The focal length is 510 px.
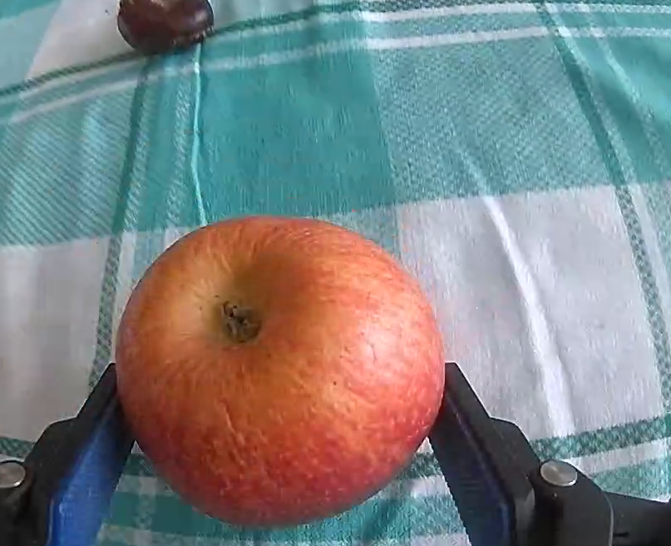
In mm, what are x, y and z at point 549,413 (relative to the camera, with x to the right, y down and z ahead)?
(60, 39, 130)

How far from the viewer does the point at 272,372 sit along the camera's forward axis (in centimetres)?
7.4

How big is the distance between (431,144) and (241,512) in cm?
13.0

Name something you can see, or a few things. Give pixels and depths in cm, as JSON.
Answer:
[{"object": "red apple", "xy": [279, 370], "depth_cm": 7.4}]

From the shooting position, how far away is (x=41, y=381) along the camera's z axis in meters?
0.15

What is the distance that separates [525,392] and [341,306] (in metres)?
0.08

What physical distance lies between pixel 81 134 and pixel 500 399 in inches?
7.39

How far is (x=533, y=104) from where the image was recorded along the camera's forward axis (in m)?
0.17

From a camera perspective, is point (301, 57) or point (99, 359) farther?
point (301, 57)

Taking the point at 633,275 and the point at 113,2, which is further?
the point at 113,2

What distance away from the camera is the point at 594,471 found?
4.79 inches

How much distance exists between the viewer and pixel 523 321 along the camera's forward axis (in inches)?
5.53

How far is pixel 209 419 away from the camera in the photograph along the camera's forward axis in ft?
0.24

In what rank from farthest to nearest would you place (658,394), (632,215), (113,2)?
(113,2)
(632,215)
(658,394)

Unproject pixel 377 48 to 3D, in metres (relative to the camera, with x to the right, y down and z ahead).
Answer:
(0.018, -0.087, 0.187)

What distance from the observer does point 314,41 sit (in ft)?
0.63

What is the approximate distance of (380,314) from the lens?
80 mm
